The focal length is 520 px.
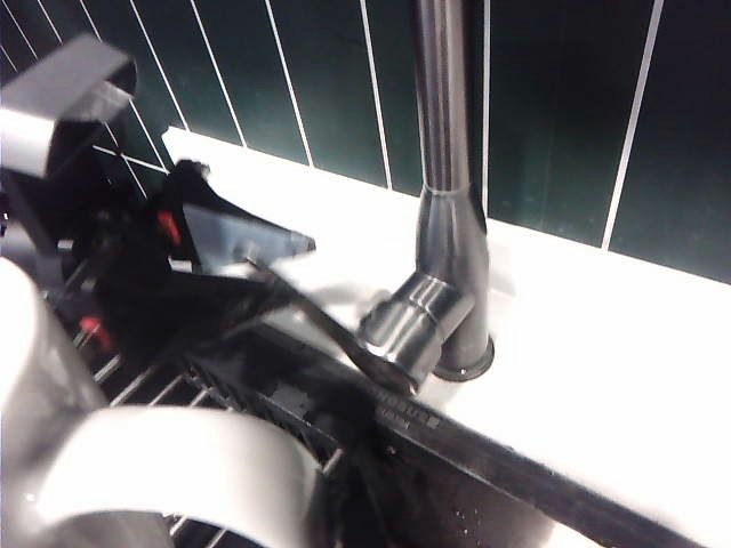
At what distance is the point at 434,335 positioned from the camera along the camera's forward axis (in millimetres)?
273

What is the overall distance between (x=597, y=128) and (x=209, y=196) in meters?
0.210

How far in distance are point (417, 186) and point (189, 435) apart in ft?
0.970

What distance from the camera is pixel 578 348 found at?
1.123 ft

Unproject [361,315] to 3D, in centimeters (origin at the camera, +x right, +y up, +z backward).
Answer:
(-0.8, -3.2, -38.3)

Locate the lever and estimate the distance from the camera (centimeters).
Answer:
(414, 325), 26.8 centimeters

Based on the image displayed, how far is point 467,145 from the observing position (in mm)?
233

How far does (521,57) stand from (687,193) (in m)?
0.113

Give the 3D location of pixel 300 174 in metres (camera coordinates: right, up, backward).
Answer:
(-0.056, 0.078, -0.409)

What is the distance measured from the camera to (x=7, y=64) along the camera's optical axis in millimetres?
568

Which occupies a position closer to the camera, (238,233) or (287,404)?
(238,233)

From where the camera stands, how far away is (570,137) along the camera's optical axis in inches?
11.48

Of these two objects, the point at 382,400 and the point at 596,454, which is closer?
the point at 596,454

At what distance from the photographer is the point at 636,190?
28.9 centimetres

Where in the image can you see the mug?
(51, 377)

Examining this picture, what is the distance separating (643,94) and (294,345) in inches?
10.24

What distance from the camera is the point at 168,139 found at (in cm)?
49.2

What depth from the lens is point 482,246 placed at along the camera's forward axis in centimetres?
27.5

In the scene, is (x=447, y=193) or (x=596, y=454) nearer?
(x=447, y=193)
